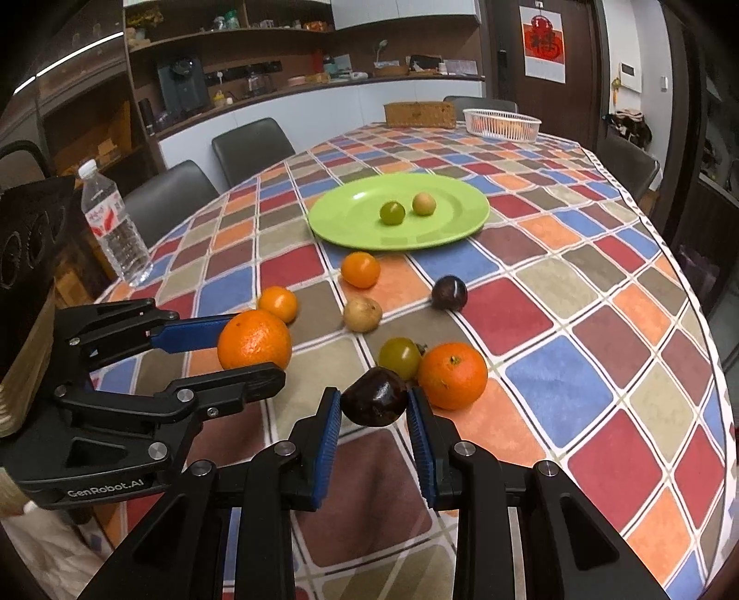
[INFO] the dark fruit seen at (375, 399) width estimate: 28 mm.
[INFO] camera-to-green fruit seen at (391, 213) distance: 303 mm.
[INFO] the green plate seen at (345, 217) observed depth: 340 mm.
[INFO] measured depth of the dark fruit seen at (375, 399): 112 mm.
